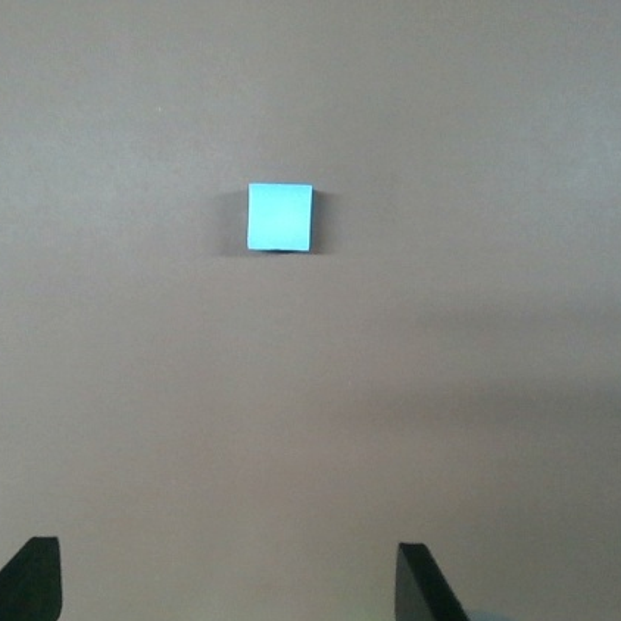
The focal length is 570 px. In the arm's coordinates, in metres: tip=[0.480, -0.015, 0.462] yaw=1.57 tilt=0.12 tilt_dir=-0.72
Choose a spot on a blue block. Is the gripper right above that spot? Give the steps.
Blue block: pixel (278, 206)
Where the gripper would land: (288, 341)
Error right in the picture ≈ -0.005 m
Error up in the picture ≈ 0.137 m
Picture right, in the arm's axes = (cos(yaw), sin(yaw)) = (cos(1.57), sin(1.57)) = (0.001, 1.000)
Picture up, in the arm's axes = (-sin(yaw), cos(yaw)) = (-1.000, 0.001)
Move = error right × picture right + error up × picture up = -0.005 × (0.001, 1.000) + 0.137 × (-1.000, 0.001) = (-0.137, -0.005) m
Target = tip + move = (0.480, -0.015) + (-0.137, -0.005) = (0.343, -0.020) m
Length of the move = √((-0.137)² + (-0.005)²) = 0.137 m
Lined up (within 0.02 m)? 0.137 ≥ 0.02, so no
